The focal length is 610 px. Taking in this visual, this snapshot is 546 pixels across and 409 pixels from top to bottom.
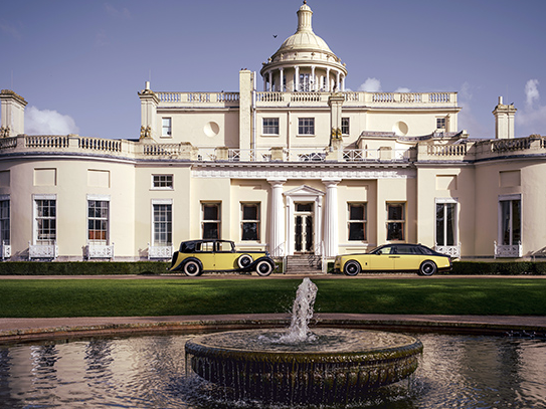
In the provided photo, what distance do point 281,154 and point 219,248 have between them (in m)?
9.03

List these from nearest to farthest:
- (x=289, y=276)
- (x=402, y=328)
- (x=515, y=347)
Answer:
(x=515, y=347) < (x=402, y=328) < (x=289, y=276)

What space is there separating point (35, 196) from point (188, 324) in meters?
21.2

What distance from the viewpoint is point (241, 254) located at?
27.9 m

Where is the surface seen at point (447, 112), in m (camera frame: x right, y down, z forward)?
(13.14, -6.95, 45.07)

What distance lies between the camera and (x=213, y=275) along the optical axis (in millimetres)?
28005

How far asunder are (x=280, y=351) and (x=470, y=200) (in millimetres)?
28003

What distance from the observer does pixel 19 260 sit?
31619 mm

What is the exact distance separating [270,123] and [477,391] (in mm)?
37358

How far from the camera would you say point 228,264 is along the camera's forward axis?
27.9m

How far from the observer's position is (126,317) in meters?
15.8

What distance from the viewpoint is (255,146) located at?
44.0 meters

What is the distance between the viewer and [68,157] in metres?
32.2

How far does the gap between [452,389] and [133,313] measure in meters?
9.90

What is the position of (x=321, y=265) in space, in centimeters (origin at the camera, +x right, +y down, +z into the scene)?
(250, 317, 3133)

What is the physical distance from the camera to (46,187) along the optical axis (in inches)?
1272

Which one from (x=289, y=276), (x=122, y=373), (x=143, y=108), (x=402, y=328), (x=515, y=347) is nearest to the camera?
(x=122, y=373)

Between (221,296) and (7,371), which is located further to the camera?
(221,296)

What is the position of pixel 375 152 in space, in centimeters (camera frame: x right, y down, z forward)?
(665, -339, 3912)

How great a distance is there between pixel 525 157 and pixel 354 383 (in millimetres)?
26426

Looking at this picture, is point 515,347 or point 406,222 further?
point 406,222

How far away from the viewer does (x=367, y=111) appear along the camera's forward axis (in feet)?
147
